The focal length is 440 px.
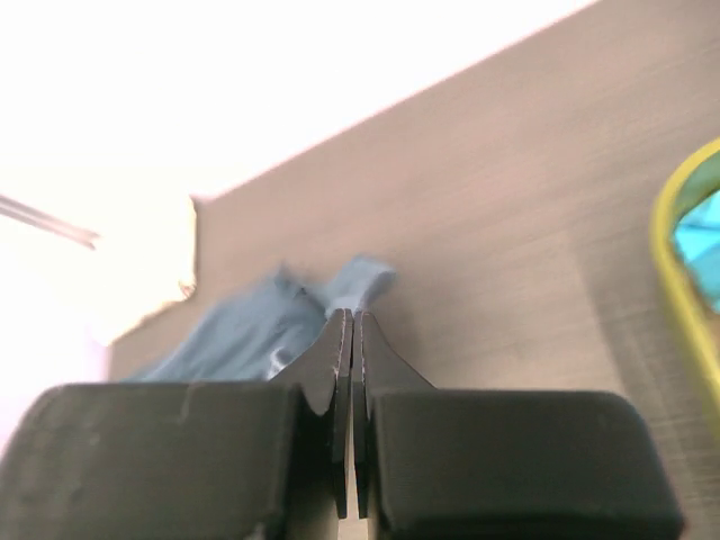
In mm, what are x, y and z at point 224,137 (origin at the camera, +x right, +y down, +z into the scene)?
(-236, -226, 755)

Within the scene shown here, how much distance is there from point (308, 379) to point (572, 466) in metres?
0.06

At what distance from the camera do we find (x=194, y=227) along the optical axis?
0.86m

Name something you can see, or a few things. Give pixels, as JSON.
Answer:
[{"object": "blue cloth", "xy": [253, 326]}]

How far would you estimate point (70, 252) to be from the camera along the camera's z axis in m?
0.94

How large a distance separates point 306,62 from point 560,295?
475mm

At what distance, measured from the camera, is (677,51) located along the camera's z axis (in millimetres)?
501

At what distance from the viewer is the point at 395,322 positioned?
0.57 m

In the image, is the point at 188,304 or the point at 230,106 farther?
the point at 188,304

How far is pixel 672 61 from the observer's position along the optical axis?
1.639 feet

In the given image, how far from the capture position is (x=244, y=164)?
0.82 metres

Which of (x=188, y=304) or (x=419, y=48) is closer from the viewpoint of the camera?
(x=419, y=48)

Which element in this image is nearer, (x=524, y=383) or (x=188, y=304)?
(x=524, y=383)

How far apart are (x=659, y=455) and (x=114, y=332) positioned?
889 mm

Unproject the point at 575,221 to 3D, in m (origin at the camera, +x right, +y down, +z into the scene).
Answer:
(0.240, -0.054, 0.493)

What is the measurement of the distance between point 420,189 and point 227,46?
0.33 metres

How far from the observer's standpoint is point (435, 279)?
0.56 metres

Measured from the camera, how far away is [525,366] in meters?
0.47
